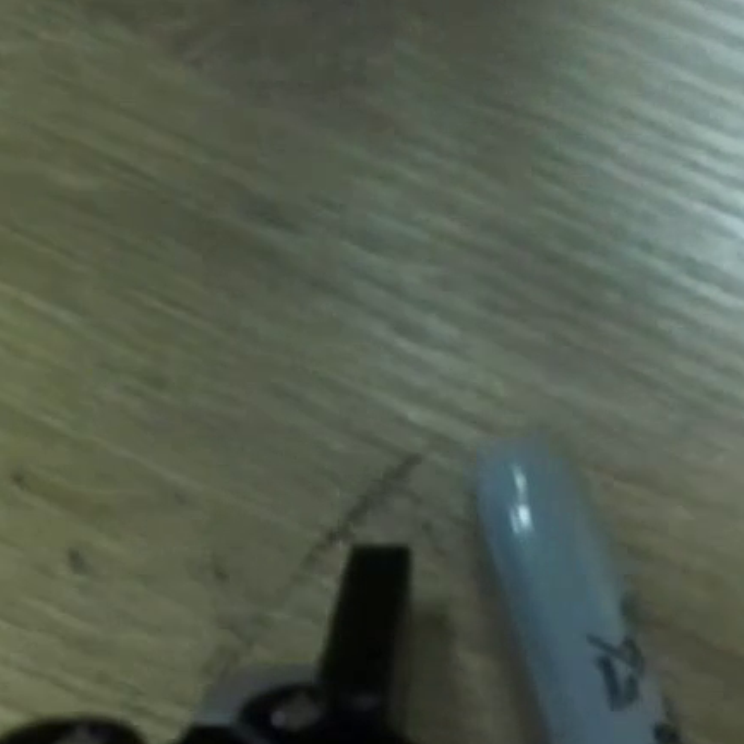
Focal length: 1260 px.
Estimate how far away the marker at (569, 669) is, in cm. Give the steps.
Physical size ≈ 1.5 cm
Endpoints: (527, 685), (638, 644)
Apparent size = sqrt((638 - 527)^2 + (685 - 644)^2) = 118 px
Distance = focal length * physical size / apparent size = 1260 * 1.5 / 118 = 16.0 cm
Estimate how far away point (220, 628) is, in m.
0.18
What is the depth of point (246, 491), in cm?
17.9
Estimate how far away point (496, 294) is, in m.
0.18
